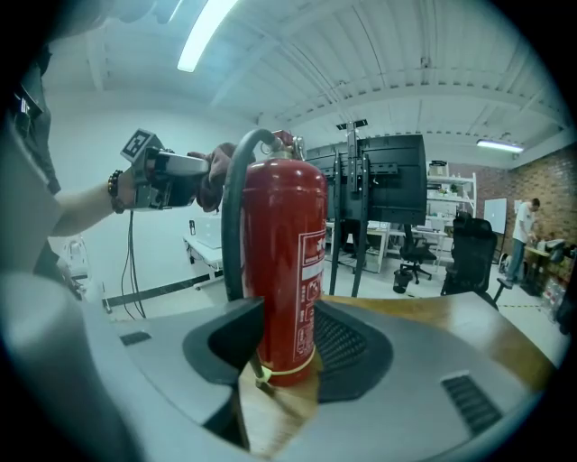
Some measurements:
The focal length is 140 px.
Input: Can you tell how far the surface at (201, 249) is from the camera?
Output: roughly 1030 millimetres
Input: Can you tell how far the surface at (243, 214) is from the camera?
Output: roughly 143 millimetres
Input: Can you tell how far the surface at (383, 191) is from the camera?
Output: roughly 884 millimetres
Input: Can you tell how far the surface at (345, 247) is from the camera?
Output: roughly 2204 millimetres
